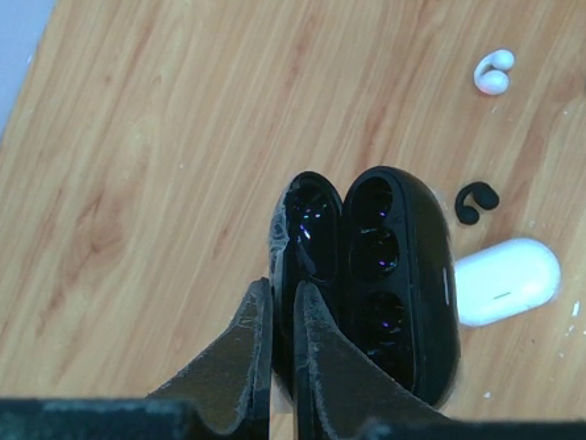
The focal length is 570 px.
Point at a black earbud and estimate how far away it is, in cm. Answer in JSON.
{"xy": [487, 200], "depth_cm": 34.1}
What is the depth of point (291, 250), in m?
0.146
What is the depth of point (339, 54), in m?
0.401
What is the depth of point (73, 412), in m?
0.034
